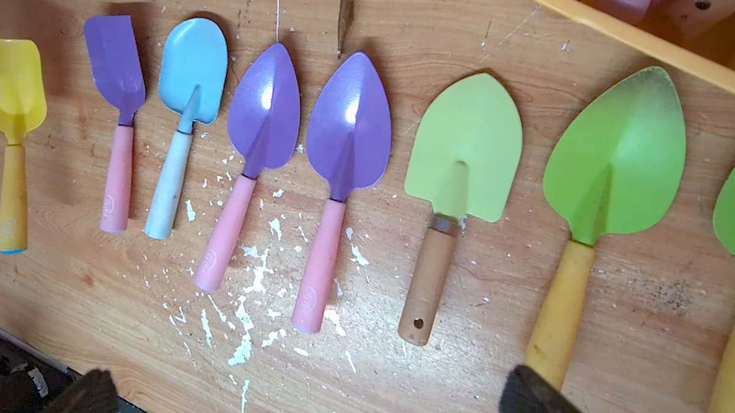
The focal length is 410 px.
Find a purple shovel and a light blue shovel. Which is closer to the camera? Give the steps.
Purple shovel: pixel (348, 139), depth: about 33.5 cm
Light blue shovel: pixel (195, 60), depth: about 38.2 cm
Depths: 33.5 < 38.2
Closer: purple shovel
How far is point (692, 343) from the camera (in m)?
0.262
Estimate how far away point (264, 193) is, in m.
0.375
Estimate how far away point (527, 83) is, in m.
0.286
